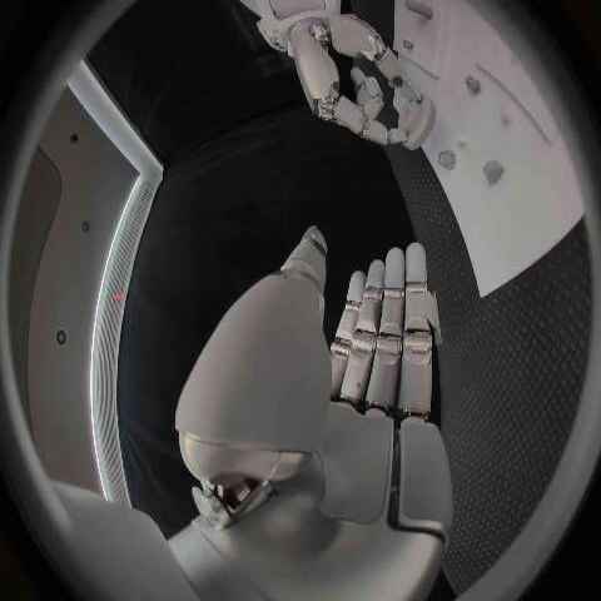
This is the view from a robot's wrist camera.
Prompt: Tell me if the spot at pixel (228, 214) is nearer to the camera than 2 meters.
Response: Yes.

Prompt: Judging from the image, how far is the spot at pixel (452, 303) from the spot at pixel (202, 274), in m? Reply in plain English.
Response: The Euclidean distance from the spot at pixel (452, 303) to the spot at pixel (202, 274) measures 0.954 meters.

Prompt: Range to the spot at pixel (347, 193), in m? Reply in plain English.
Response: Looking through the camera, the spot at pixel (347, 193) is about 0.761 meters away.

Prompt: Is the separation between the spot at pixel (202, 274) and the camera under 0.41 meters?
Response: No.

